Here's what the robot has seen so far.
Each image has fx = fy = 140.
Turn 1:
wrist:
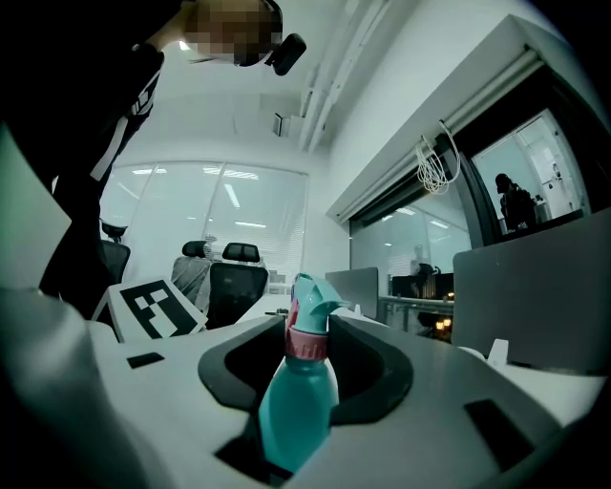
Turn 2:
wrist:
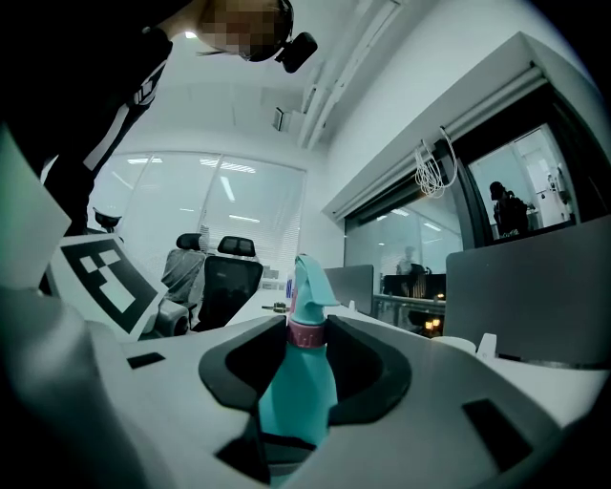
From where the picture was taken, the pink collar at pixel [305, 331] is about 8.6 centimetres away.
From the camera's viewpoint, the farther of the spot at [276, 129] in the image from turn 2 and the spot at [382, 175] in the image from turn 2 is the spot at [276, 129] in the image from turn 2.
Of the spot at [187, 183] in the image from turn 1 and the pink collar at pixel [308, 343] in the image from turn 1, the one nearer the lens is the pink collar at pixel [308, 343] in the image from turn 1.
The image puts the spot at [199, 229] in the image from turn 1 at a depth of 140.1 centimetres.
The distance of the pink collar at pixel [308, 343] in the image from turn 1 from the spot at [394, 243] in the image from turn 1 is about 149.1 centimetres.
